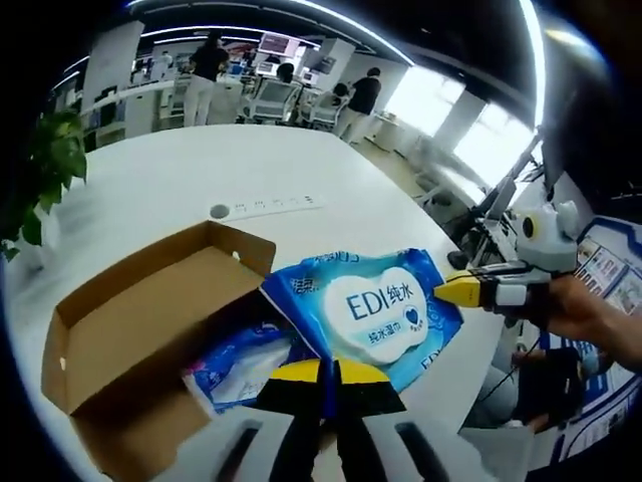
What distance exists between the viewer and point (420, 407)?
25.9cm

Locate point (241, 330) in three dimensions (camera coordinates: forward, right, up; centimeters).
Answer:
(20.4, -9.6, -7.5)

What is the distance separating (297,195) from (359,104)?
112.69 inches

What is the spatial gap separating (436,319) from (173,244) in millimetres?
340

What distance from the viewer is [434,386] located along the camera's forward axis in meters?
0.292

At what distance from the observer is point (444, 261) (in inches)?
22.16

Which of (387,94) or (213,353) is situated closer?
(213,353)

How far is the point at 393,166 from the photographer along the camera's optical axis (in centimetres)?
338.7

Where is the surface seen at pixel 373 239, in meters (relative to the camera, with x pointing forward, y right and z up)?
(0.484, 0.101, 0.050)

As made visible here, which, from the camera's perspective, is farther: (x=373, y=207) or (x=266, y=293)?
(x=373, y=207)

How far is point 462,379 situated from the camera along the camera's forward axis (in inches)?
12.54

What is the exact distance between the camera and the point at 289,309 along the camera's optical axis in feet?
0.382

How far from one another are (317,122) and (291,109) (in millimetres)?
518

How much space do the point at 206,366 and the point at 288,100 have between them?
2.698 metres

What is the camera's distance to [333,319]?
0.123 m

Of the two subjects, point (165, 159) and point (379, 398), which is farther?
point (165, 159)

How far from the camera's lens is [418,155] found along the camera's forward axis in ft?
12.302

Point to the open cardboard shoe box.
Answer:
(140, 301)
